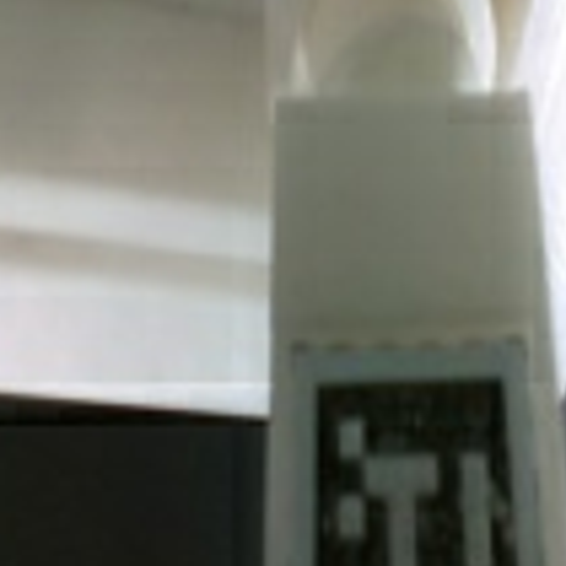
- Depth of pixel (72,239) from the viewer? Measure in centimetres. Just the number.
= 13.9
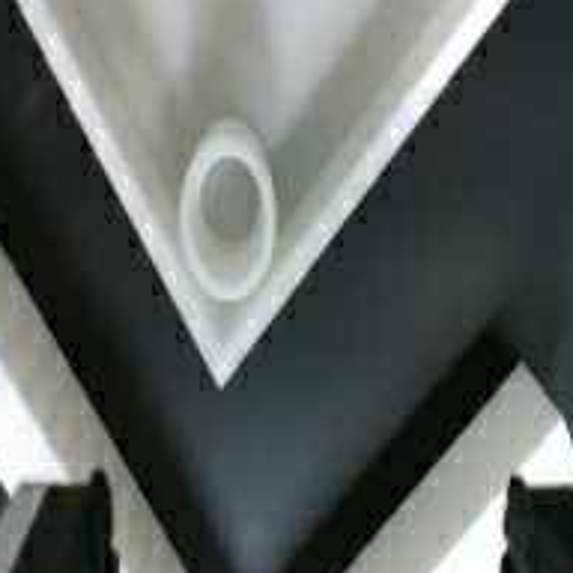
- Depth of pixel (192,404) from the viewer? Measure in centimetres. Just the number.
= 18.0
